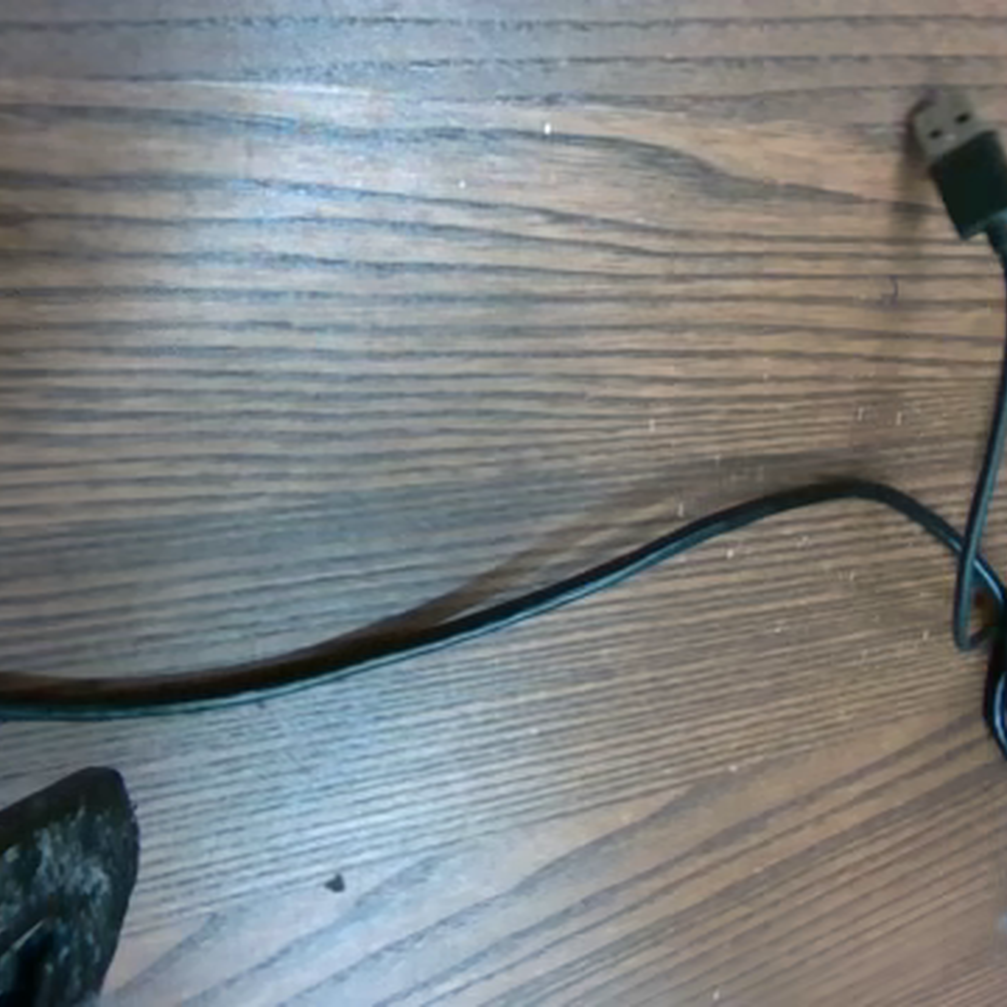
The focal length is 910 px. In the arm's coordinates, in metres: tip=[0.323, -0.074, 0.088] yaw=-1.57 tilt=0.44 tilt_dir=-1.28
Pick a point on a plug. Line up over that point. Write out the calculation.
Plug: at (972, 172)
Spot straight below the gripper: (376, 525)
Error right in the picture ≈ 0.134 m
Error up in the picture ≈ 0.069 m
Picture right, in the arm's axes = (cos(yaw), sin(yaw)) = (cos(-1.57), sin(-1.57)) = (0.001, -1.000)
Picture up, in the arm's axes = (-sin(yaw), cos(yaw)) = (1.000, 0.001)
Move = error right · picture right + error up · picture up = 0.134 · (0.001, -1.000) + 0.069 · (1.000, 0.001) = (0.069, -0.134) m
Goal = tip + move = (0.323, -0.074) + (0.069, -0.134) = (0.392, -0.208) m
Distance to move = √(0.069² + (-0.134)²) = 0.151 m
Already lined up (within 0.02 m)? 0.151 ≥ 0.02, so no
